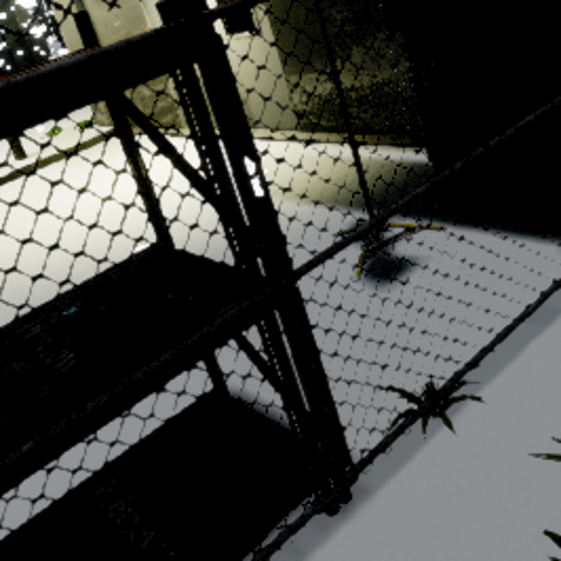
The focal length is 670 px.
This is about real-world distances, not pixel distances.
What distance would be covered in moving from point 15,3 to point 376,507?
35.0 meters

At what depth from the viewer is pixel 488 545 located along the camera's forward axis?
2.71 m

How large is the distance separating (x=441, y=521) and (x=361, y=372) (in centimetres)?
111

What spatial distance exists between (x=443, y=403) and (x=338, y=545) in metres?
0.87

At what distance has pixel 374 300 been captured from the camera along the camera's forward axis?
4.49 meters

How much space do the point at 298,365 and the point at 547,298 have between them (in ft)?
5.91

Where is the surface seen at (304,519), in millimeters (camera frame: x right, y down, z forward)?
(98, 976, 2944)

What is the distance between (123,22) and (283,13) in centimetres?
411

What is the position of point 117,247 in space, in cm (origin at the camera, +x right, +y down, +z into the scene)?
(-167, -36, 684)

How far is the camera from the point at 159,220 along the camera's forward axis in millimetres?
3558

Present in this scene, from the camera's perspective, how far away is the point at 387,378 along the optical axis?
3754 millimetres

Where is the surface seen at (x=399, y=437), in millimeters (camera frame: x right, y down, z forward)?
(564, 727, 3334)

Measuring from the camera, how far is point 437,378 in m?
3.33

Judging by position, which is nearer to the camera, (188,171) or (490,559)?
(490,559)

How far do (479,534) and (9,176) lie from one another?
34.1 feet

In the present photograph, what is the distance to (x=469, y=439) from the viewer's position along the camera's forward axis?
319cm

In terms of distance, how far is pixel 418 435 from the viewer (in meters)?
3.31

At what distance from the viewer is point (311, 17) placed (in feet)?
24.3

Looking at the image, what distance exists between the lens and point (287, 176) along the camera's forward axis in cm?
732
